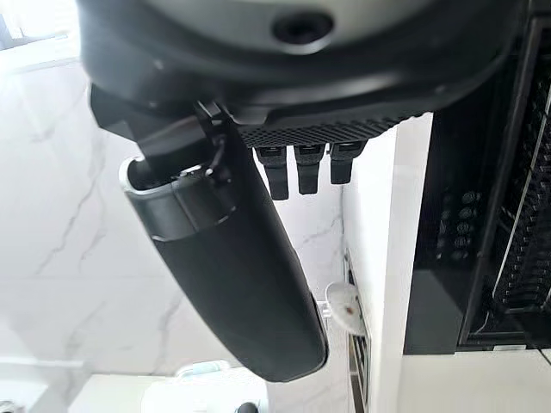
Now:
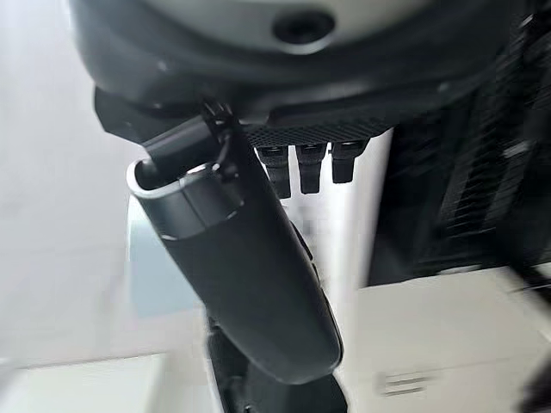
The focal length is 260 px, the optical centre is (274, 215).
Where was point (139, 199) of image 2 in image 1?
on the gripper
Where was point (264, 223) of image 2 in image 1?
on the gripper
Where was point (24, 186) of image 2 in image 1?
[105, 220]
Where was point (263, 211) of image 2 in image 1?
on the gripper
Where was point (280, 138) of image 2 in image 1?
on the gripper
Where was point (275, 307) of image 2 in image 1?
on the gripper
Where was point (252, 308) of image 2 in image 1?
on the gripper
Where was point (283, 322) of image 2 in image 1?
on the gripper
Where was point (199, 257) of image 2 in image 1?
on the gripper
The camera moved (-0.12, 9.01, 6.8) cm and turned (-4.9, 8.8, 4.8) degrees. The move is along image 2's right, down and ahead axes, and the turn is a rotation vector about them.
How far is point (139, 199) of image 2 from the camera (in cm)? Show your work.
Match in image 1: it moves with the camera, so can't triangulate
Depth: about 5.8 cm
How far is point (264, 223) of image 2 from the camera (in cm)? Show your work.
Match in image 1: it moves with the camera, so can't triangulate
Depth: about 6.4 cm
